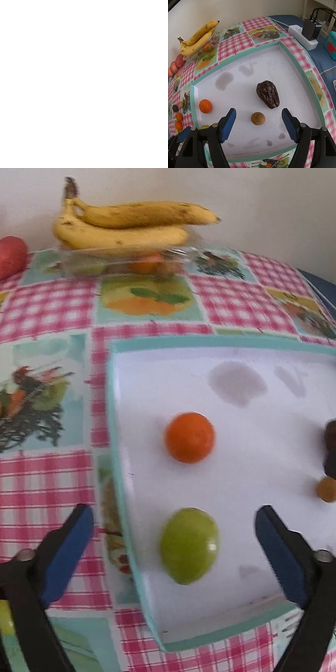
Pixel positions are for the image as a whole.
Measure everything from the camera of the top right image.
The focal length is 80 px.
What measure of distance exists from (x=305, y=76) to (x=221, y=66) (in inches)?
8.05

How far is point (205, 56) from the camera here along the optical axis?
27.4 centimetres

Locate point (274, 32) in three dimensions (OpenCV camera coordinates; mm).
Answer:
(80, -193, 237)

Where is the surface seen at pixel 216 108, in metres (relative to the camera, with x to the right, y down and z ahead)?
(-0.091, 0.062, 0.182)

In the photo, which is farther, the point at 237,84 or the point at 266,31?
the point at 266,31

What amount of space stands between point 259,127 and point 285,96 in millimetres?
85

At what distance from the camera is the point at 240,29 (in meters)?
0.296

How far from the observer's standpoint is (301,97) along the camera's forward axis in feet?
0.481

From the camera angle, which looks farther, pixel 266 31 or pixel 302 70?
pixel 266 31

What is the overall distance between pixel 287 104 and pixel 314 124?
84 millimetres

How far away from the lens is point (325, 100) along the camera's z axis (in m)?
0.130

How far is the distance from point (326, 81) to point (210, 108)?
31.3 centimetres

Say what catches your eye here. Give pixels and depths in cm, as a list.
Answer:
- small brown fruit (258,118): 13.3 cm
- dark wrinkled fruit (268,95): 13.7 cm
- power strip (302,37): 18.1 cm

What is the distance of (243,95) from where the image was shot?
0.178 meters

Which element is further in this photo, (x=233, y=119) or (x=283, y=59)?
(x=283, y=59)

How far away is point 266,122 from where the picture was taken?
0.146 metres

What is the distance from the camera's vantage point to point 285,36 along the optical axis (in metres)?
0.212

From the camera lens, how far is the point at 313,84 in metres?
0.153
